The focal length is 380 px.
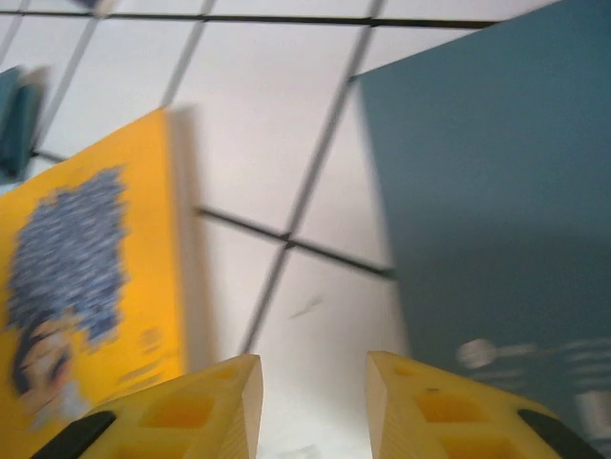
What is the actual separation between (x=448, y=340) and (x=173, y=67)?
0.192m

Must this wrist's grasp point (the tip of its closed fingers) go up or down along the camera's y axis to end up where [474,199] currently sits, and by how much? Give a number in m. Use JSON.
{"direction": "up", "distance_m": 0.045}

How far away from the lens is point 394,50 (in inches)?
5.97

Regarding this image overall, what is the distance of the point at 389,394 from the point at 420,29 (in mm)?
140

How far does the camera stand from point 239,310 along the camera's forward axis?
153 mm

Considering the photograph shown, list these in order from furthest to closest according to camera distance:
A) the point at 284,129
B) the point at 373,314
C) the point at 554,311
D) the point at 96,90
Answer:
the point at 96,90, the point at 284,129, the point at 373,314, the point at 554,311

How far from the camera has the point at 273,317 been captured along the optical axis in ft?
0.478

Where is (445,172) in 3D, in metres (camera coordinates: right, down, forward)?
(0.044, -0.019, 0.118)

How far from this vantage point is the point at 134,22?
0.229m

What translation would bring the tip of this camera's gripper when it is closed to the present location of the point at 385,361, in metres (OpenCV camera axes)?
(0.015, -0.006, -0.011)

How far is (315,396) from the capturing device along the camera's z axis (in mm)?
132

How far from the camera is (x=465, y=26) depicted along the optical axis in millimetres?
141

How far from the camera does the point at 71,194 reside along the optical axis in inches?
7.54

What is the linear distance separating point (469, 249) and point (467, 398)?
0.052 metres

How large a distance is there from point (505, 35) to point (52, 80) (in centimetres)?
27.2

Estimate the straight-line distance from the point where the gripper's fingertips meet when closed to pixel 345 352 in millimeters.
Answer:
41

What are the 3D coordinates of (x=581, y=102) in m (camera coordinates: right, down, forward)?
(0.079, -0.037, 0.107)

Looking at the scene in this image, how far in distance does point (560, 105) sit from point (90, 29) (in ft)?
0.907

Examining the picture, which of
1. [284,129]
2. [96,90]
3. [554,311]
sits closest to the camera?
[554,311]

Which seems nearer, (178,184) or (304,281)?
(304,281)

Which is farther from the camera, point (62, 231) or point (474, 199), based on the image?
point (62, 231)

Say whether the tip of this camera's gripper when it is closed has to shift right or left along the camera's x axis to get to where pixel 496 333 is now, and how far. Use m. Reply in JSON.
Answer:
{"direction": "right", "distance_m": 0.050}

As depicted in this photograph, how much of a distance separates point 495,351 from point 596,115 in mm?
72

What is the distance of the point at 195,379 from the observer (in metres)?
0.076

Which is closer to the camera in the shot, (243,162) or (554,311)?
(554,311)

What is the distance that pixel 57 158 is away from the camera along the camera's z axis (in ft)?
0.749

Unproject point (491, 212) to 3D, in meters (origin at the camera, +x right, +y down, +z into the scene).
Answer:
(0.054, -0.006, 0.110)
